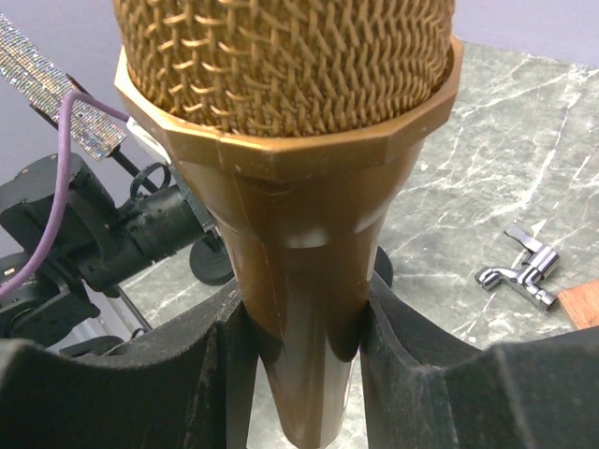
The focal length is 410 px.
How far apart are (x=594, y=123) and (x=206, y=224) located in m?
0.521

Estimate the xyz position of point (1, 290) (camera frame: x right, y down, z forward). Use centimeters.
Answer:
(-21.9, 4.9, 31.2)

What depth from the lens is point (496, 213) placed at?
0.505 metres

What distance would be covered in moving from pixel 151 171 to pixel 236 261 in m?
0.370

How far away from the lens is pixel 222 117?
56mm

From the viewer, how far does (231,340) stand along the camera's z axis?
0.098 meters

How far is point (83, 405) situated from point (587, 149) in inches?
24.31

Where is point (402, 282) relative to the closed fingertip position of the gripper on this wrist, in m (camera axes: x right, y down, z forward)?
(0.127, 0.056, 0.355)

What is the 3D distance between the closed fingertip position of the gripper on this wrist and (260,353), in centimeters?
3.7

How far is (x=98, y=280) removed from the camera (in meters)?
0.356

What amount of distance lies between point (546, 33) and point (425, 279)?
428 millimetres

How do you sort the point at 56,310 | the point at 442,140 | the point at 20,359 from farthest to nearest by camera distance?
the point at 442,140 → the point at 56,310 → the point at 20,359

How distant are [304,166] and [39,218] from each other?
30.8 cm

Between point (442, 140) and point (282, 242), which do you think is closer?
point (282, 242)

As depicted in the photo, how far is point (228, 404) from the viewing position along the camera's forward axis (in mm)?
96

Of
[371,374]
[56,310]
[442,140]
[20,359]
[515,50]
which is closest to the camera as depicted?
[20,359]

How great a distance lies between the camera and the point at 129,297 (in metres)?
0.672

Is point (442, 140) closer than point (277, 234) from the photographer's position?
No

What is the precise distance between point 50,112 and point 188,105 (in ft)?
1.245

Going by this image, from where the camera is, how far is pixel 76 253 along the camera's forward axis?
0.343m

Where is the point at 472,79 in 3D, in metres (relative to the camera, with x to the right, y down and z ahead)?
(0.282, -0.236, 0.642)

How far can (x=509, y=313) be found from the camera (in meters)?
0.437

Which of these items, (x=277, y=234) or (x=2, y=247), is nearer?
(x=277, y=234)

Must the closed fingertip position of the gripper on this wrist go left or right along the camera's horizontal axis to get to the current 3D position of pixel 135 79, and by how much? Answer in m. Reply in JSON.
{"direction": "left", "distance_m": 0.029}

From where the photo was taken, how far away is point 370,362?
0.335ft

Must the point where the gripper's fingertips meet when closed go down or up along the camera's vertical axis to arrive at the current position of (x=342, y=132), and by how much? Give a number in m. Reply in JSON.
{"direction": "up", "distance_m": 0.031}

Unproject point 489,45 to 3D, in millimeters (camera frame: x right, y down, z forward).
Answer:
(325, -307, 671)
